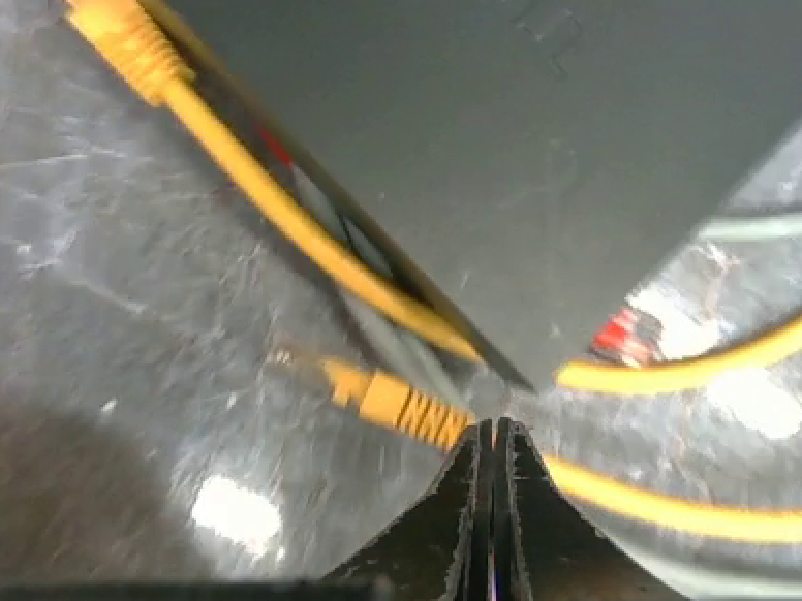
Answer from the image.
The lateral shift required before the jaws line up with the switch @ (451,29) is 0.8 cm left.
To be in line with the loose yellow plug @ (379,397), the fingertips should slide 2.3 cm left.
